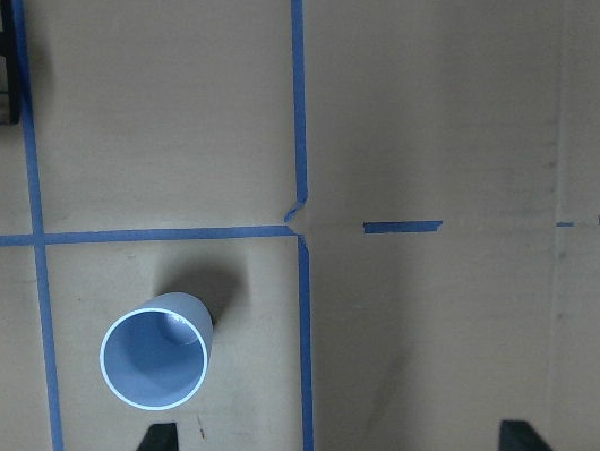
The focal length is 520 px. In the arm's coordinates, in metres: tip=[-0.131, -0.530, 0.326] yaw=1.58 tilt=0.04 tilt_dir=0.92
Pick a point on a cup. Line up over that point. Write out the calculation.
Cup: at (155, 349)
Where the gripper would land: (303, 255)
Error right in the picture: about -0.134 m
Error up in the picture: about -0.081 m
Picture right, in the arm's axes = (cos(yaw), sin(yaw)) = (cos(1.58), sin(1.58)) = (-0.009, 1.000)
Picture up, in the arm's axes = (-sin(yaw), cos(yaw)) = (-1.000, -0.009)
Move = error right * picture right + error up * picture up = -0.134 * (-0.009, 1.000) + (-0.081) * (-1.000, -0.009) = (0.082, -0.133) m
New position = tip + move = (-0.131, -0.530) + (0.082, -0.133) = (-0.049, -0.663) m
Distance to move = sqrt(0.082^2 + (-0.133)^2) = 0.156 m
Lined up already (within 0.02 m)? 0.156 >= 0.02, so no
